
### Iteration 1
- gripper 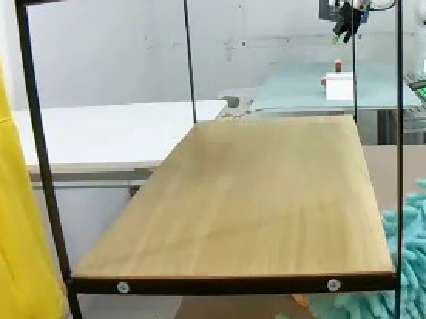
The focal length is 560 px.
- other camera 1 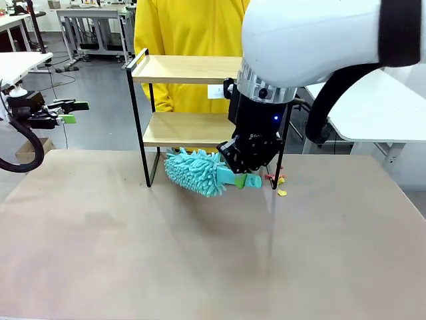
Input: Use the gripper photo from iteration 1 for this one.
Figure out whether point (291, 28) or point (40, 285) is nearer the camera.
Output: Point (40, 285) is nearer the lens.
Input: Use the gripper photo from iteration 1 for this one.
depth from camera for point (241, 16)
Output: 350 cm from the camera.

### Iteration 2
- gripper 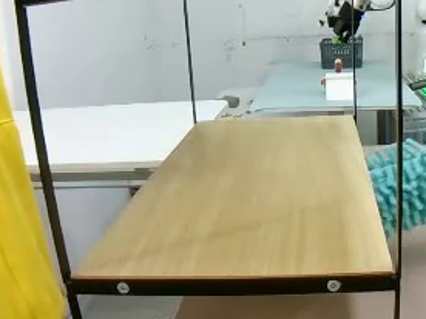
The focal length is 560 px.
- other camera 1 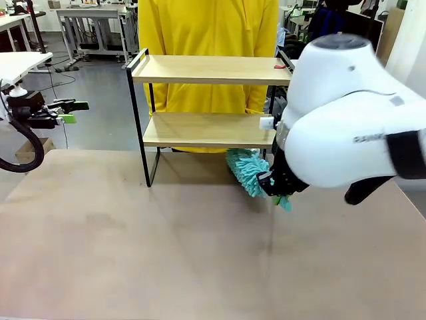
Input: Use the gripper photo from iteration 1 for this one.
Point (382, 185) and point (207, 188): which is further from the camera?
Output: I think point (382, 185).

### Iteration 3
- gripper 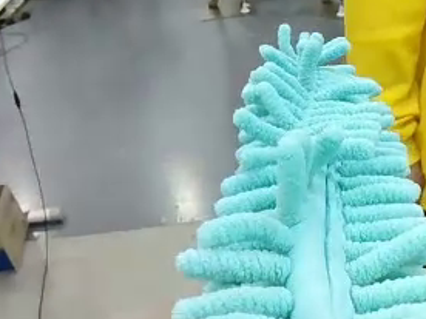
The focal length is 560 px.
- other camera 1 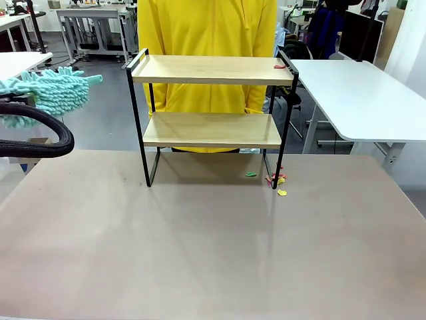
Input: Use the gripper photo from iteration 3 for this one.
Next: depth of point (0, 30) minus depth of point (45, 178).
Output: It's 172 cm deeper.
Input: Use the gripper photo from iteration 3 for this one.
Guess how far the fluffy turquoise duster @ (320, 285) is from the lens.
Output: About 10 cm from the camera.
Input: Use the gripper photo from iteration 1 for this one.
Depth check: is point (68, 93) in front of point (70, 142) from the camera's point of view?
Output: No.
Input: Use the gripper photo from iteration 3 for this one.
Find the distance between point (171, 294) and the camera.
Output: Looks like 172 cm.
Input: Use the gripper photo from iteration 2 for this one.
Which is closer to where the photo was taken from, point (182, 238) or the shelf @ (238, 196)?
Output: Point (182, 238).
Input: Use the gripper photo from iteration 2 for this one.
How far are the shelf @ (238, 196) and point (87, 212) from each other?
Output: They're about 183 cm apart.
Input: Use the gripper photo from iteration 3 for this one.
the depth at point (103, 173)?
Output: 232 cm, roughly.
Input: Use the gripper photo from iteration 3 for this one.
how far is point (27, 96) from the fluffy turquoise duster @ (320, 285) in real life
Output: The distance is about 318 cm.
